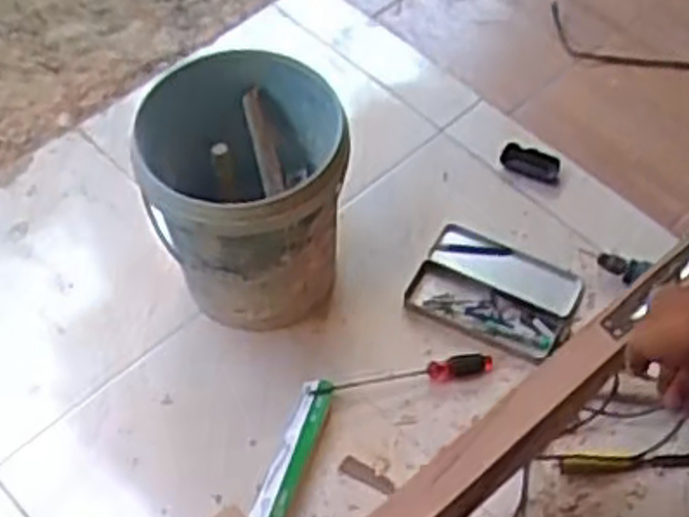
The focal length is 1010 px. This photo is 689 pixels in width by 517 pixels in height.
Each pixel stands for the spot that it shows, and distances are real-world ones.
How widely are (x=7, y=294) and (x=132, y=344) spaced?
0.264 meters

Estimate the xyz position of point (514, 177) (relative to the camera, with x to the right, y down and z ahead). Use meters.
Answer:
(0.316, -0.150, 1.873)

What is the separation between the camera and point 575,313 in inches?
67.22

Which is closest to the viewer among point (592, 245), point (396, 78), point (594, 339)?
point (594, 339)

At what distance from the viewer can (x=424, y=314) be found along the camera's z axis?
1.686 metres

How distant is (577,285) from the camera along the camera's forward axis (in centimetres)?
172.0

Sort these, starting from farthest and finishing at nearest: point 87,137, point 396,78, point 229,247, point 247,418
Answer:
1. point 396,78
2. point 87,137
3. point 247,418
4. point 229,247

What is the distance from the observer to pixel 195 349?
1.670 meters

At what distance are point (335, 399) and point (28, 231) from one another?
0.653m

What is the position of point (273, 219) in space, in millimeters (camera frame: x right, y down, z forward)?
(-99, -54, 1414)

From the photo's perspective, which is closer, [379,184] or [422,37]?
[379,184]

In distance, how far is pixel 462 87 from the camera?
2.090 meters

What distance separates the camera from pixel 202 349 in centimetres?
166.8

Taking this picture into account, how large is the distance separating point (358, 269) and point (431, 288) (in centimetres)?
13.0

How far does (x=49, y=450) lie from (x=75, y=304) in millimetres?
301

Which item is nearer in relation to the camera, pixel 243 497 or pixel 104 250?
pixel 243 497

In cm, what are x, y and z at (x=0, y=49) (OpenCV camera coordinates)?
(-72.0, -43.8, 215.1)

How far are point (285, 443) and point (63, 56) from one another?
1.053 m

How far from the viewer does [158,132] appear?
5.115 feet

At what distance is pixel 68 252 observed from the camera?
1826 mm

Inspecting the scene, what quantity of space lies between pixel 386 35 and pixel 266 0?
10.19 inches

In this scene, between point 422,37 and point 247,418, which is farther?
point 422,37

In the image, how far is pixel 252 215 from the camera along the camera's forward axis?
4.580 ft
